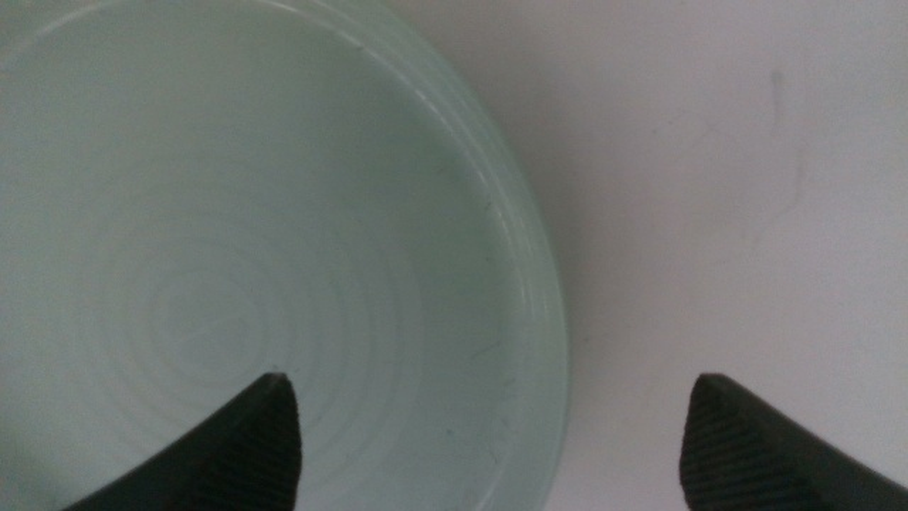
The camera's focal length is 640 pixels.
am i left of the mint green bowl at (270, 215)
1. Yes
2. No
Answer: 2. No
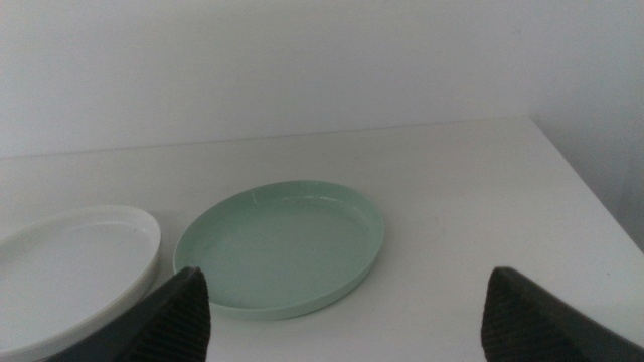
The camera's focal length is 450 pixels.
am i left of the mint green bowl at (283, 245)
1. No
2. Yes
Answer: 1. No
